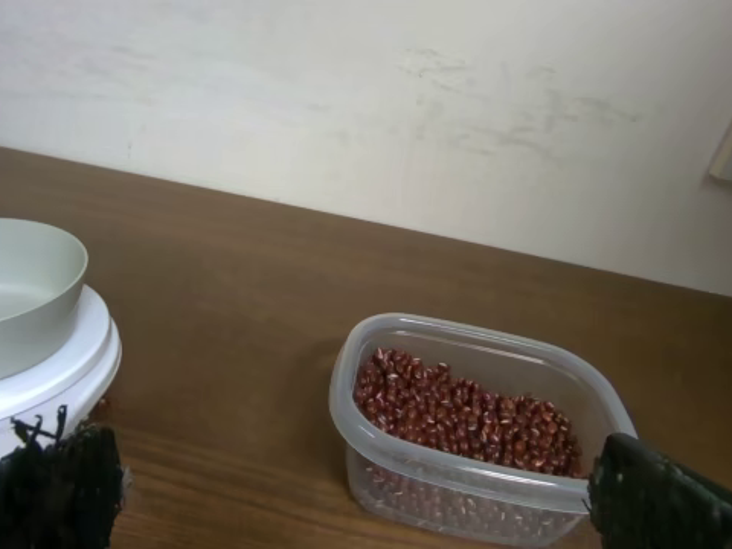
How far does the camera sit from the surface at 165,209 (cm)? Roughly is fine. Digits only.

56

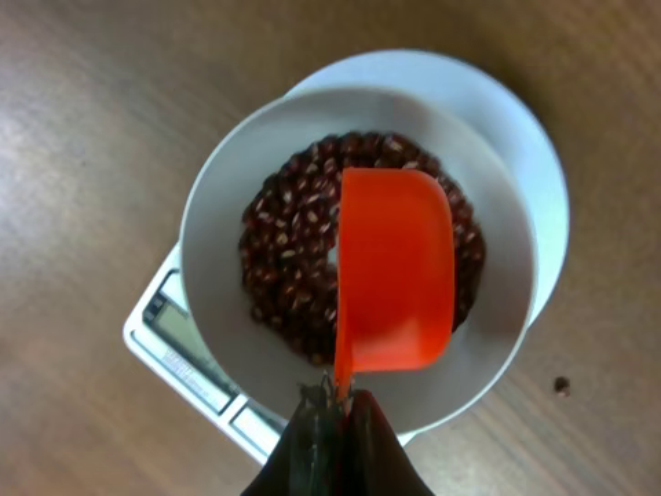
How far does the camera sit from the surface at 39,93 (cm)? Roughly is fine. Digits only.

25

